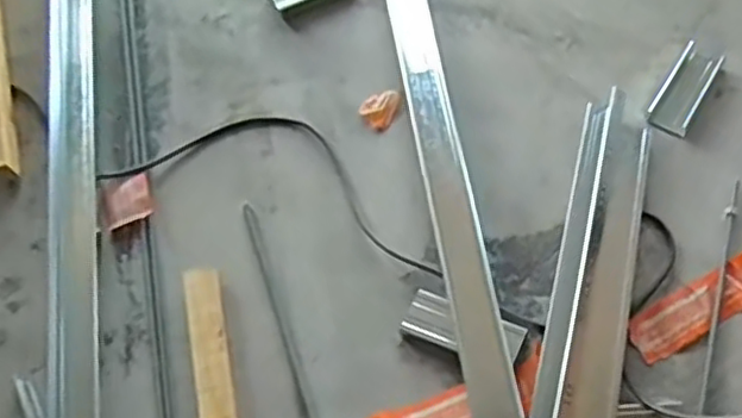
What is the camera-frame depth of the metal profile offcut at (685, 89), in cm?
91.0
